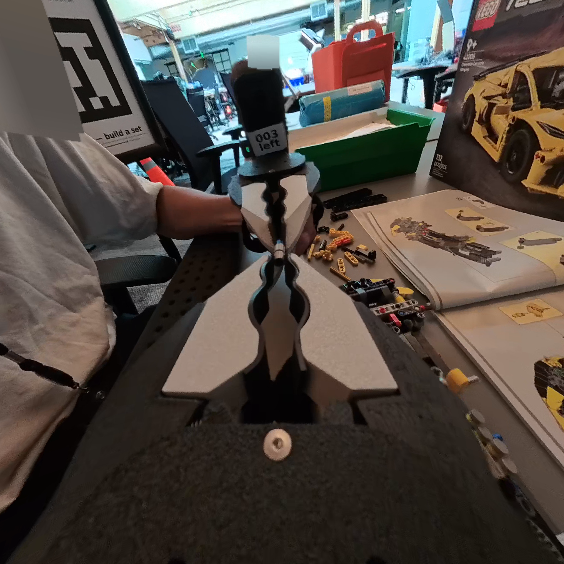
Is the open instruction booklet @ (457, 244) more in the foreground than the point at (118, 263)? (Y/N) Y.
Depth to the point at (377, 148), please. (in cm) 48.4
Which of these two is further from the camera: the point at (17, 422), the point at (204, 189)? point at (204, 189)
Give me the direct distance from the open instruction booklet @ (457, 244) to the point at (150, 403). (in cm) 38.1
